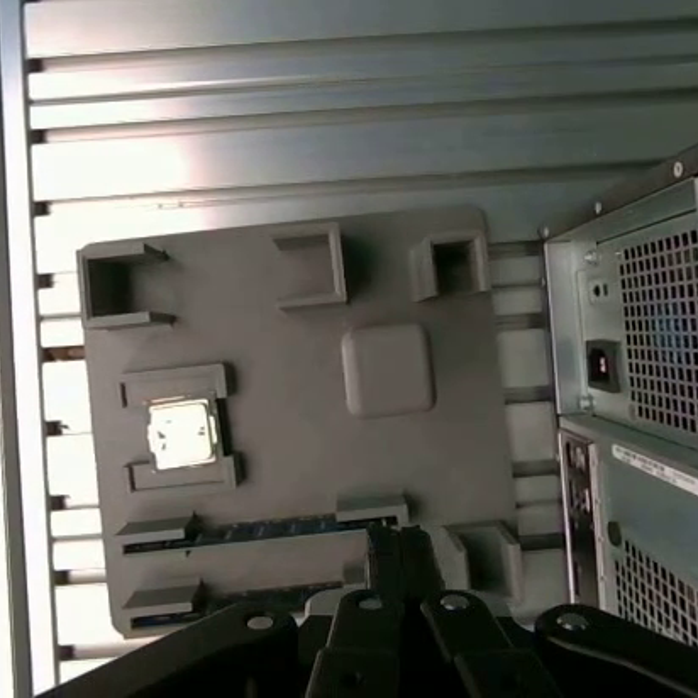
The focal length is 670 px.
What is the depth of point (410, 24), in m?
0.370
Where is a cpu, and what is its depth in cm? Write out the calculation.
Location: (182, 432)
Endpoints: (147, 437), (218, 428)
Size in the image = √((218 − 147)² + (437 − 428)²) = 72 px
Real size ≈ 3.6 cm
Distance from the camera = focal length × real size ÷ size in the image = 670 × 3.6 ÷ 72 = 33.5 cm
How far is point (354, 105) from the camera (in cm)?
36.9
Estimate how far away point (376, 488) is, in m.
0.353
